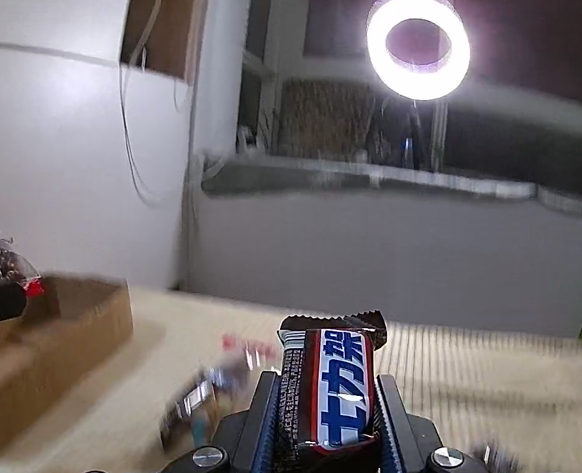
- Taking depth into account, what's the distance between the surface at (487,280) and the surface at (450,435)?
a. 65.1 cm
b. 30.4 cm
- a
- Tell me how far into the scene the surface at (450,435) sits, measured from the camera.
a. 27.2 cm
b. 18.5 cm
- a
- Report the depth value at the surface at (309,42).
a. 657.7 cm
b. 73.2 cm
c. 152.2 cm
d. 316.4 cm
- c
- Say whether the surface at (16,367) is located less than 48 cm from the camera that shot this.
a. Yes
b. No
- a
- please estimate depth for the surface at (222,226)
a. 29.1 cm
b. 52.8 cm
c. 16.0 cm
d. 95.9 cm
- d
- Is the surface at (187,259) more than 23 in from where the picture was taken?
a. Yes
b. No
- a
